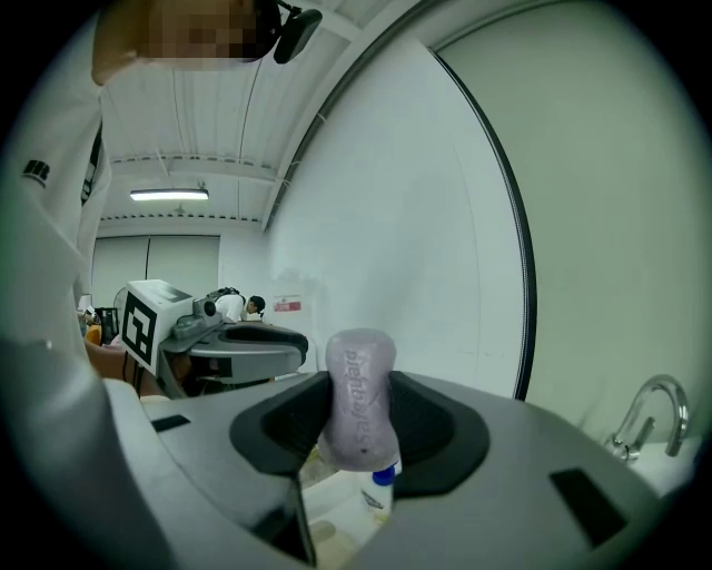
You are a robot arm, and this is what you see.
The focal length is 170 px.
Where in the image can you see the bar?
(359, 390)
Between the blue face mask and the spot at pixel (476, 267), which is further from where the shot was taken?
No blue face mask in view
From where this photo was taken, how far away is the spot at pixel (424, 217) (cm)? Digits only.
46.7
